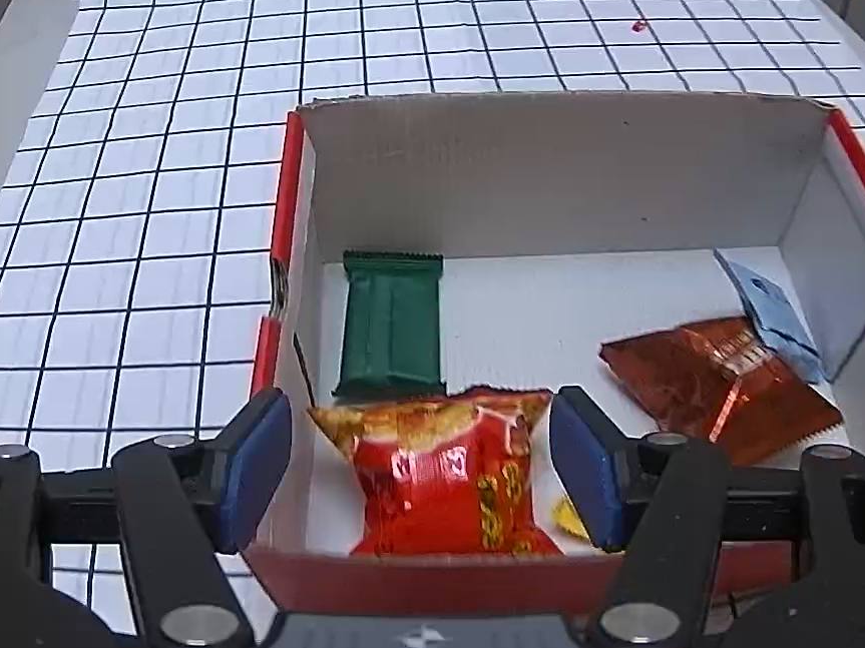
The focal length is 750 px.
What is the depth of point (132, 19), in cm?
62.3
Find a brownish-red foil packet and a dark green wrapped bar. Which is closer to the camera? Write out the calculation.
Brownish-red foil packet: pixel (714, 378), depth ≈ 30.5 cm
Dark green wrapped bar: pixel (391, 324), depth ≈ 38.5 cm
Compare the depths: 30.5 < 38.5
Closer: brownish-red foil packet
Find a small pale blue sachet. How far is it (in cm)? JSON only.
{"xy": [776, 312], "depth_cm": 33.8}
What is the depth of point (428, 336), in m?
0.38
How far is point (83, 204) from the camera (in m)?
0.46
